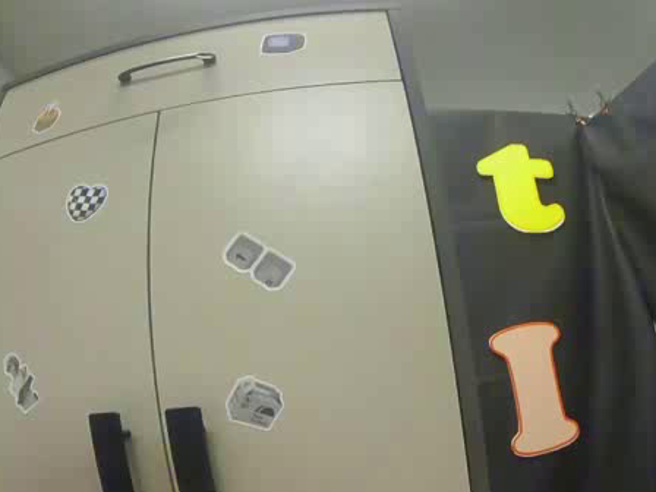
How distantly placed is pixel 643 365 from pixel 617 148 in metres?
0.596

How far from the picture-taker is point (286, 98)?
44.9 centimetres

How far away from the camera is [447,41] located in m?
1.326

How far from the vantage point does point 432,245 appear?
14.74 inches

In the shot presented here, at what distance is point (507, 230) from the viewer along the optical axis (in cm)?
101.1

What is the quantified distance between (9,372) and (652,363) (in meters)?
1.095

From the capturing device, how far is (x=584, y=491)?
75.3 cm

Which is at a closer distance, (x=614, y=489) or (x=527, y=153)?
(x=614, y=489)

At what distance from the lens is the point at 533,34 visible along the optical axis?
1.297m

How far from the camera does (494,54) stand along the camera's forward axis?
4.275ft

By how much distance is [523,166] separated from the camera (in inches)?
43.26

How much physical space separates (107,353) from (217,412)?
11.1 cm

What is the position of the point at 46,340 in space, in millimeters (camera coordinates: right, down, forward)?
(-253, 77, 359)

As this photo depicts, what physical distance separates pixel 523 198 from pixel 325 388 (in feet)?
2.930

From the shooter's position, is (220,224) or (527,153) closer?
(220,224)

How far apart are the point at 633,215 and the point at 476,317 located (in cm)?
46.7

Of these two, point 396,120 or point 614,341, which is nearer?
point 396,120

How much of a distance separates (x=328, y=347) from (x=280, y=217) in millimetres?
129

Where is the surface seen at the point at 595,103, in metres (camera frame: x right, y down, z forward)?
(0.754, -0.531, 1.195)

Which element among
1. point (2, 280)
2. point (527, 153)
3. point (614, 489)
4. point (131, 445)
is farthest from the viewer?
point (527, 153)

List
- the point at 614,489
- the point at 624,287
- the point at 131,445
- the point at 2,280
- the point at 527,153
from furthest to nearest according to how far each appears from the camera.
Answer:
the point at 527,153 > the point at 624,287 > the point at 614,489 > the point at 2,280 > the point at 131,445

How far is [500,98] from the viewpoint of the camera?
4.031 feet

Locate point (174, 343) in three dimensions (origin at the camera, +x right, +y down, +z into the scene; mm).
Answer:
(-122, 81, 352)
